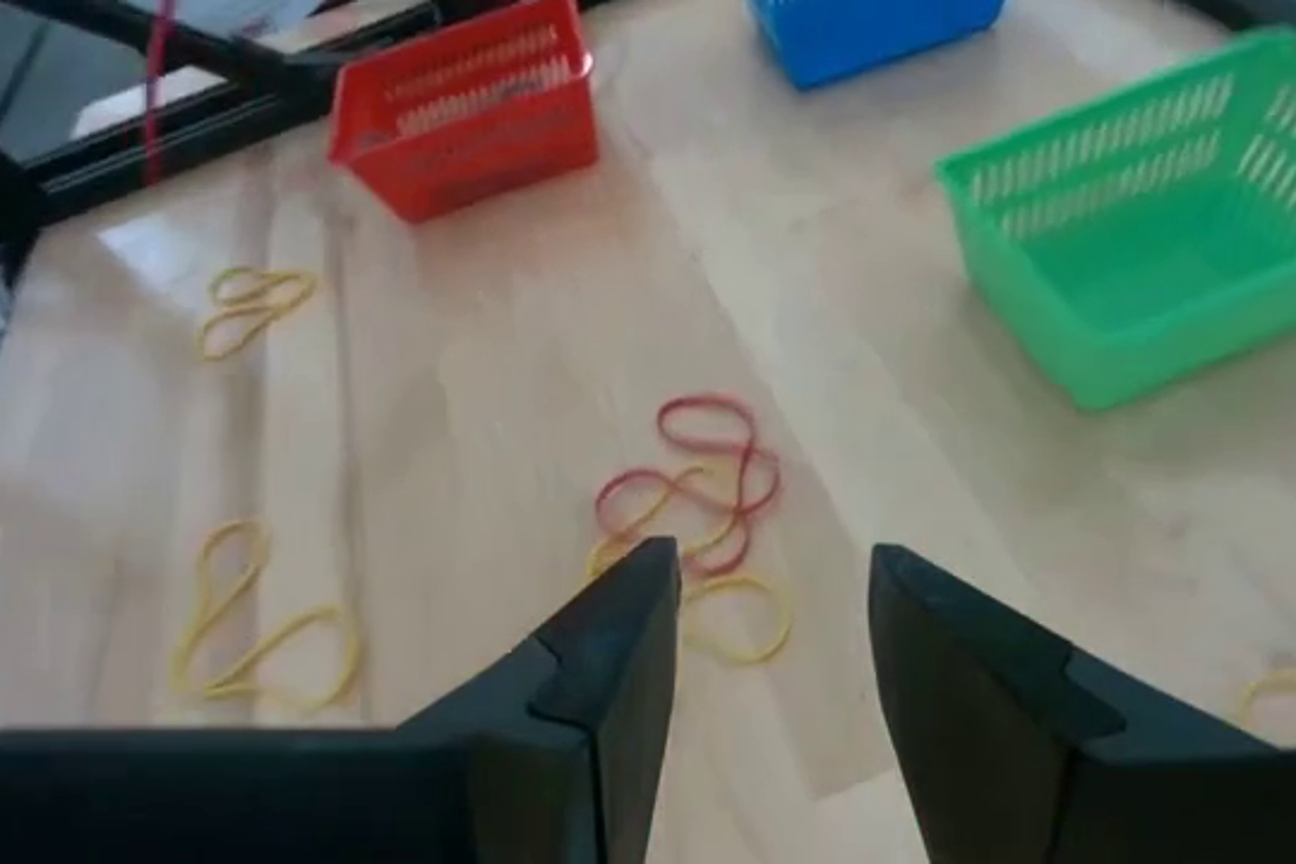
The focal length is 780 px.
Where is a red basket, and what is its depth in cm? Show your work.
Location: (466, 121)
Edge pixels: (330, 158), (589, 71)
Span in the image = √((589 − 330)² + (158 − 71)²) = 273 px
Real span ≈ 15.2 cm
Distance = focal length × real span / span in the image = 780 × 15.2 / 273 = 43.4 cm
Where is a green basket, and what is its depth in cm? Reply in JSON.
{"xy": [1196, 214], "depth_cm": 33.7}
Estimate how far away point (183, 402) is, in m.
0.414
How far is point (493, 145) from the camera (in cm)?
42.7
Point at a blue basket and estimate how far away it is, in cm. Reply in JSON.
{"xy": [834, 37], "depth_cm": 42.6}
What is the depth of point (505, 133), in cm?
42.4
